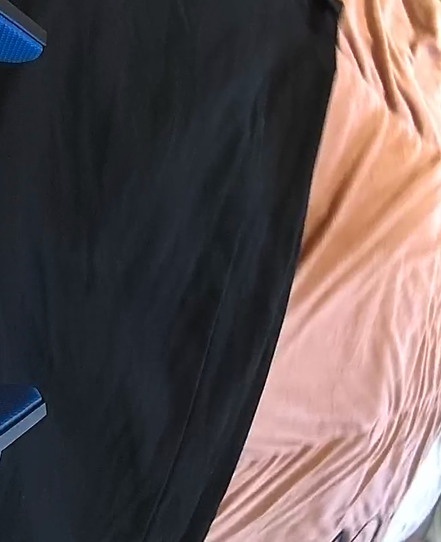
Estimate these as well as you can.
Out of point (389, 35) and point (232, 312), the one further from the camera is point (389, 35).
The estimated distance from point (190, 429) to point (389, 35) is 41.7 cm.
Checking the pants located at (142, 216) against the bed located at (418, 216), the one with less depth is the pants.
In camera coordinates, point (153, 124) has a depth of 18.9 cm.
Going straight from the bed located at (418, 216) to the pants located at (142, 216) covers 33.9 cm.
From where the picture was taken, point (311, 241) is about 32.0 cm away.
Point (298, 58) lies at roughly 25.2 cm from the camera.
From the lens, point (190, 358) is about 24.7 cm away.
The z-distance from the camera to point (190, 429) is 26.3 cm.
